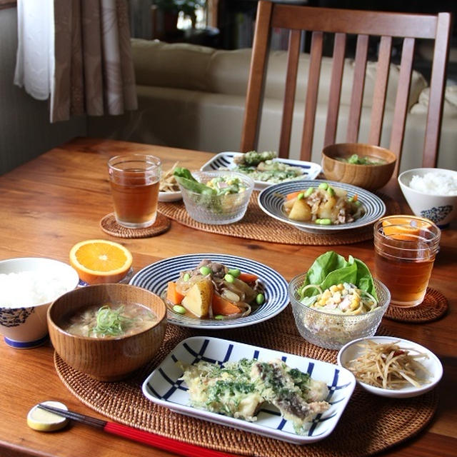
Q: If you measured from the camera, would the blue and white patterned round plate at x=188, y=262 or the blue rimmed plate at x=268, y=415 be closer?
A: the blue rimmed plate
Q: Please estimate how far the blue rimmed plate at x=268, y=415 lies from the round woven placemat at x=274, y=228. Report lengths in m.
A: 0.52 meters
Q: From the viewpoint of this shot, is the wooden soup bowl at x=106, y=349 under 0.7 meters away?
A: nope
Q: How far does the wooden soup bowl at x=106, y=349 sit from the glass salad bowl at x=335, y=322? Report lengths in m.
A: 0.28 meters
